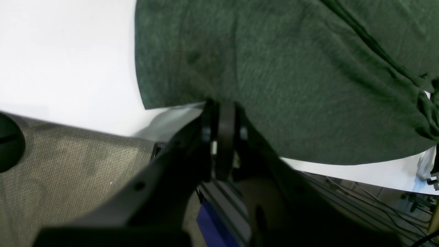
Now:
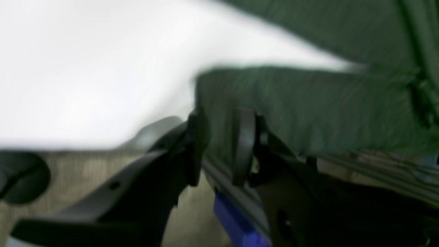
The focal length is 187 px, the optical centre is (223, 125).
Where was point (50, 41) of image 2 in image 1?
out of view
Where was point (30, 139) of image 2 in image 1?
[27, 104]
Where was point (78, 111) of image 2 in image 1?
[94, 85]
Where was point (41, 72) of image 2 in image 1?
[65, 31]
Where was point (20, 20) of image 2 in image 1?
out of view
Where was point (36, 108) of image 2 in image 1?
[46, 70]
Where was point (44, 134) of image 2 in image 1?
[46, 102]
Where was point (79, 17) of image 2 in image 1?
out of view
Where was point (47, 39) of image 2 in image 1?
out of view
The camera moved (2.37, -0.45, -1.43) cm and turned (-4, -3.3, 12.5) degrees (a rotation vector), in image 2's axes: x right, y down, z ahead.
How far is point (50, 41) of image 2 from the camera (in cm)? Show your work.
In image 1: out of view, so can't triangulate
Depth by eye ≈ 10.1 cm
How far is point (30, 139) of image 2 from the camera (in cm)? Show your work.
In image 1: (27, 104)
Lens distortion: small
Corrected for the turn = (27, 104) rotated by (4, 3.3, -12.5) degrees = (47, 132)
Shift in x = 47 - 30 = 17 px
Pixels from centre = 47 - 223 = -176 px
Depth = (focal length × move right - pixels from centre × move ahead) / shift = (187 × 2.37 - (-176) × (-1.43)) / 17 = (443.19 - 251.68) / 17 = 191.51 / 17 = 11.3 cm
